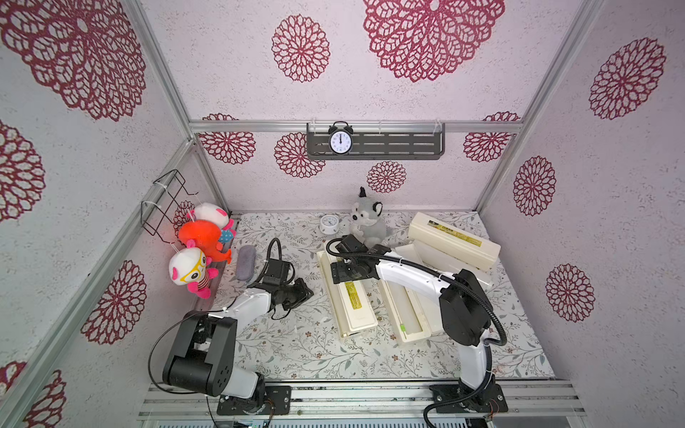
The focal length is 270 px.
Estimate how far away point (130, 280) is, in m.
0.713
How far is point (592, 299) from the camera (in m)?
0.723
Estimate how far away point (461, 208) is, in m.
1.278
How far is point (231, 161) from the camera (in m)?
1.077
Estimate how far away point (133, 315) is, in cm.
72.4
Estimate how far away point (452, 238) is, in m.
1.040
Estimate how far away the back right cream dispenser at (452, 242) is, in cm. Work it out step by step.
Opposite edges: (446, 256), (458, 228)
Physical size ≈ 11.7 cm
Size in pixels = √((458 - 446)² + (256 - 228)²) = 30 px
Distance = focal length · physical size / size in pixels = 270 · 11.7 / 30 = 105.3 cm
